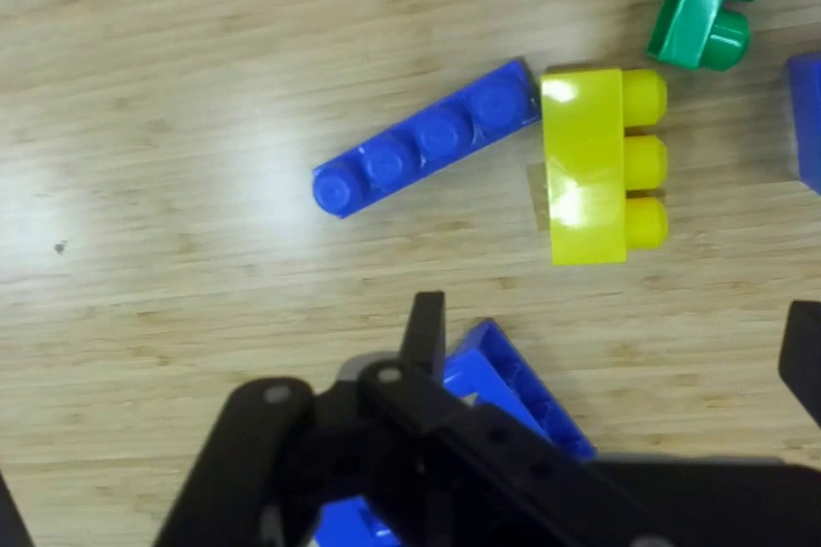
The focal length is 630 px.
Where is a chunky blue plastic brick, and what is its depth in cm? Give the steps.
Location: (489, 108)
Edge pixels: (315, 198), (533, 86)
Size in the image = √((533 − 315)² + (198 − 86)²) = 245 px
Real size ≈ 12.6 cm
Distance from the camera = focal length × real size / size in the image = 630 × 12.6 / 245 = 32.4 cm
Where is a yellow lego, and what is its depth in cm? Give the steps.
Location: (598, 101)
Edge pixels: (602, 69), (613, 262)
Size in the image = √((613 − 602)² + (262 − 69)²) = 193 px
Real size ≈ 9.5 cm
Distance from the camera = focal length × real size / size in the image = 630 × 9.5 / 193 = 31.0 cm
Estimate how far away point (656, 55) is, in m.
0.29
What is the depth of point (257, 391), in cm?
10.5
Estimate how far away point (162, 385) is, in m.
0.43
